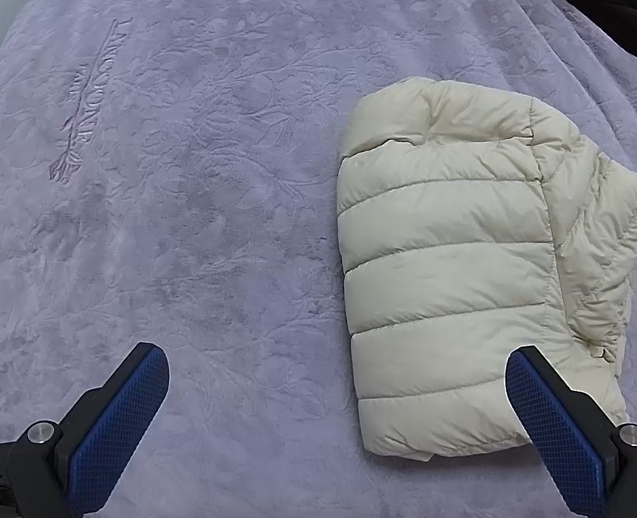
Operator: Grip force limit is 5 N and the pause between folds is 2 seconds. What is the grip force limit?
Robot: The grip force limit is 5 N.
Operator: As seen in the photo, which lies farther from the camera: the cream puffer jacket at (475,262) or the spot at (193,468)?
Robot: spot at (193,468)
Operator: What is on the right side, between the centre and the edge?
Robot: It is a folded, quilted puffer garment that looks like a jacket.
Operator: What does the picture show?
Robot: A folded cream puffer jacket lies on an embossed lilac plush cover, with two black gripper fingers with blue pads in the lower corners.
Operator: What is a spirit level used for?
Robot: A spirit level is used to check whether a surface is perfectly horizontal or vertical.
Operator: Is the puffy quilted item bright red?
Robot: No, the puffy quilted item is cream-coloured.
